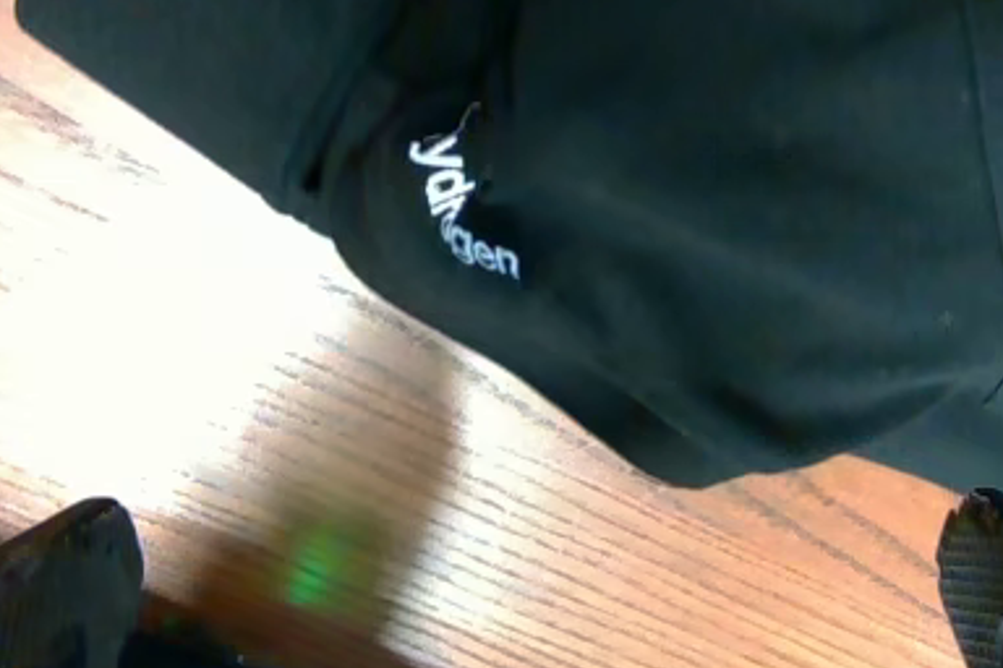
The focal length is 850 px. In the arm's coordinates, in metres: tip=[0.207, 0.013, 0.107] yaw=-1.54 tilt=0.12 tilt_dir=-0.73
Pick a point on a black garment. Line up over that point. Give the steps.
Black garment: at (891, 186)
Where the gripper would land: (497, 210)
Error right in the image ≈ 0.094 m
Error up in the image ≈ 0.005 m
Image right, in the arm's axes = (cos(yaw), sin(yaw)) = (cos(-1.54), sin(-1.54)) = (0.031, -1.000)
Image up, in the arm's axes = (-sin(yaw), cos(yaw)) = (1.000, 0.031)
Move = error right · image right + error up · image up = 0.094 · (0.031, -1.000) + 0.005 · (1.000, 0.031) = (0.008, -0.094) m
New position = tip + move = (0.207, 0.013) + (0.008, -0.094) = (0.215, -0.081) m
Distance to move = √(0.008² + (-0.094)²) = 0.094 m
Lined up before the move (within 0.02 m)? 0.094 ≥ 0.02, so no
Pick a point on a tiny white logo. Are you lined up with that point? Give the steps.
Tiny white logo: at (434, 157)
Where the gripper would land: (497, 210)
Error right in the image ≈ -0.015 m
Error up in the image ≈ 0.012 m
Image right, in the arm's axes = (cos(yaw), sin(yaw)) = (cos(-1.54), sin(-1.54)) = (0.031, -1.000)
Image up, in the arm's axes = (-sin(yaw), cos(yaw)) = (1.000, 0.031)
Move = error right · image right + error up · image up = -0.015 · (0.031, -1.000) + 0.012 · (1.000, 0.031) = (0.012, 0.015) m
New position = tip + move = (0.207, 0.013) + (0.012, 0.015) = (0.219, 0.028) m
Distance to move = √(0.012² + 0.015²) = 0.019 m
Lined up (within 0.02 m)? 0.019 < 0.02, so yes
